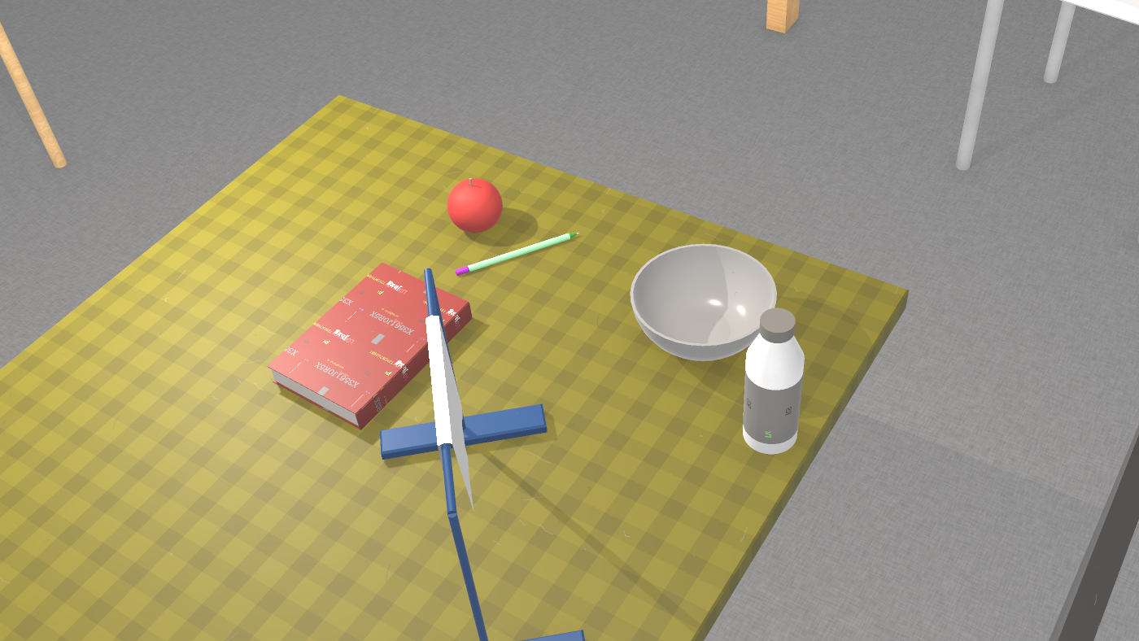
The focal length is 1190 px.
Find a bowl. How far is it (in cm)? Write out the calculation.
Position in the image: (702, 300)
Edge pixels: (631, 302), (775, 302)
Apparent size = 775 − 631 = 144 px
Physical size ≈ 14.5 cm
Depth = focal length × physical size ÷ apparent size = 1190 × 14.5 ÷ 144 = 119.8 cm
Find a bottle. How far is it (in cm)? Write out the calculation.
Position in the image: (773, 385)
Edge pixels: (745, 379), (801, 383)
Apparent size = √((801 − 745)² + (383 − 379)²) = 56 px
Physical size ≈ 4.9 cm
Depth = focal length × physical size ÷ apparent size = 1190 × 4.9 ÷ 56 = 104.1 cm
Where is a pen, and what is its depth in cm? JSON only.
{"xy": [514, 254], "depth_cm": 132.4}
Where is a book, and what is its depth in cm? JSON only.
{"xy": [366, 346], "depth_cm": 121.5}
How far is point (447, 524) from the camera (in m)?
1.08
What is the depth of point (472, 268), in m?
1.31
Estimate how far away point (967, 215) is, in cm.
233.8
